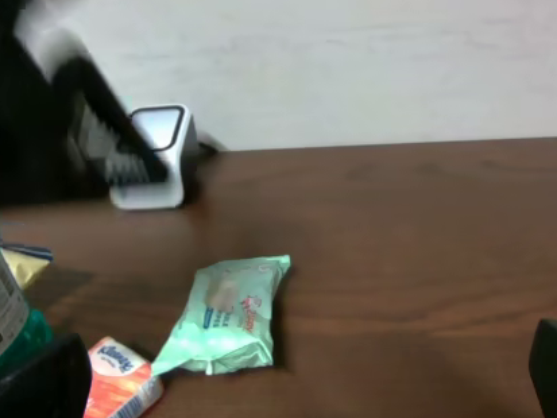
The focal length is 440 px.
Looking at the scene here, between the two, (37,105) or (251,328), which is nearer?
(37,105)

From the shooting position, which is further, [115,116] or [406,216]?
[406,216]

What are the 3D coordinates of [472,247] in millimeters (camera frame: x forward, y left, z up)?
(385, -175, -35)

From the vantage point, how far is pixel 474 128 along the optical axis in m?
0.554

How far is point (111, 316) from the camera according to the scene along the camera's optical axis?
1.196 ft

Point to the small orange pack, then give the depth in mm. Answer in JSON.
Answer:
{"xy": [116, 378], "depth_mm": 277}

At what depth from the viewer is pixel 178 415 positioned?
27.8 cm

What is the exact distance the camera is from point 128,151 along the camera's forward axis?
201mm

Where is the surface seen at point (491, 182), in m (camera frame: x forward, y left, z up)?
(0.473, -0.237, 0.029)

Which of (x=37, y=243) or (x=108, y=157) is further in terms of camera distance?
(x=37, y=243)

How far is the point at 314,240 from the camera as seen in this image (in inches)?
16.62

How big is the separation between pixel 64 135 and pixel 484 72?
502 millimetres

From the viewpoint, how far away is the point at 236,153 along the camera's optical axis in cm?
62.2

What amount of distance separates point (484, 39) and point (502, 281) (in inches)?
12.08

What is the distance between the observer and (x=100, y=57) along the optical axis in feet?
1.915

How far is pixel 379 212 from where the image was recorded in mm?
450

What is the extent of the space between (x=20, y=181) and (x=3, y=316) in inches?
6.99

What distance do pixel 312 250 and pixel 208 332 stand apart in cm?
15.2
